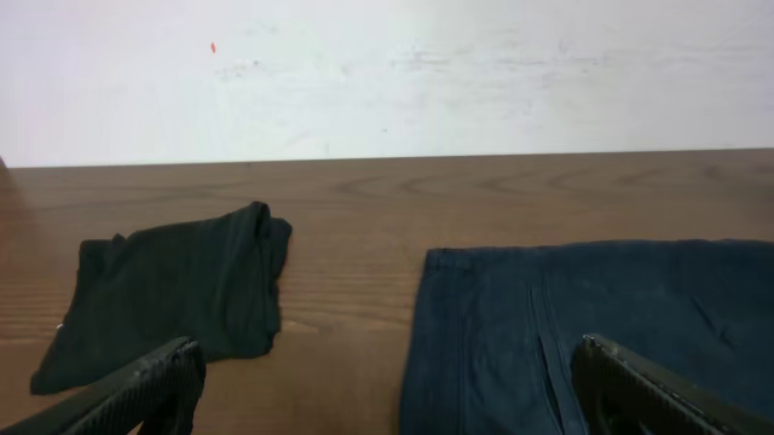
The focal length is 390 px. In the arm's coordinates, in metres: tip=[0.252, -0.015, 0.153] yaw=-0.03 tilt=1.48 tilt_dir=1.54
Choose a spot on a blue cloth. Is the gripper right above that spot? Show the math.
Blue cloth: pixel (594, 320)
Going straight down, the gripper lands: below the image
Offset right in the image ≈ 0.168 m
Offset up in the image ≈ 0.165 m
Image right, in the arm's axes = (cos(yaw), sin(yaw)) = (cos(-0.03), sin(-0.03)) = (1.000, -0.030)
Image up, in the arm's axes = (-sin(yaw), cos(yaw)) = (0.030, 1.000)
Move = offset right * image right + offset up * image up = 0.168 * (1.000, -0.030) + 0.165 * (0.030, 1.000) = (0.173, 0.160) m
New position = tip + move = (0.252, -0.015) + (0.173, 0.160) = (0.425, 0.145) m
Distance to move = sqrt(0.173^2 + 0.160^2) = 0.236 m
Lined up (within 0.02 m)? 0.236 >= 0.02, so no
